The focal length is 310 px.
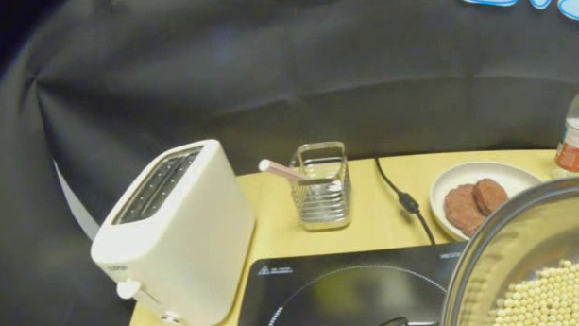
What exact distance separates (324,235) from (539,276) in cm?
31.6

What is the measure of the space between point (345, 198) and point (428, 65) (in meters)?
0.291

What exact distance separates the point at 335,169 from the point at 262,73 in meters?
0.235

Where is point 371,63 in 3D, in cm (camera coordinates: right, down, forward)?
(12.1, -19.4, 47.5)

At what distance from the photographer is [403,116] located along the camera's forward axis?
1.713 ft

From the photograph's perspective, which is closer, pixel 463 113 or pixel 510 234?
pixel 510 234

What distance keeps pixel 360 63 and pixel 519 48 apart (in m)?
0.279

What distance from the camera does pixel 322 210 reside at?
0.430 meters

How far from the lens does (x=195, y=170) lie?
14.18 inches

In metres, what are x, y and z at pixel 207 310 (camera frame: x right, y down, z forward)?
(-0.121, 0.195, 0.335)

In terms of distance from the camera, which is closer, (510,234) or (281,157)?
(510,234)

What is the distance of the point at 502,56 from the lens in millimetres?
400

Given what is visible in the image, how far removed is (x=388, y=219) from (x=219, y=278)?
0.858ft

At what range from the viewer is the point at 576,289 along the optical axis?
122 millimetres

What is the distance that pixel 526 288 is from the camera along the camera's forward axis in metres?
0.142

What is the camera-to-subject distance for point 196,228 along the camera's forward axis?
343 millimetres

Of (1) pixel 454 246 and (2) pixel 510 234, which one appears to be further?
(1) pixel 454 246

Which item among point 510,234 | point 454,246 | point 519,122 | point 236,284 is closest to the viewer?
point 510,234

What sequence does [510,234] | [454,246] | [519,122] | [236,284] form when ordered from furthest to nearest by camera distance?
[519,122] > [236,284] > [454,246] > [510,234]

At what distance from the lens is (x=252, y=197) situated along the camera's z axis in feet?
1.881

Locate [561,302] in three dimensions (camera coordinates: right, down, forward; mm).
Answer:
(180, 104, 120)

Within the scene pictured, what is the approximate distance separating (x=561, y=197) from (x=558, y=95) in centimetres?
44.5

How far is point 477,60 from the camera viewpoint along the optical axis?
421 millimetres
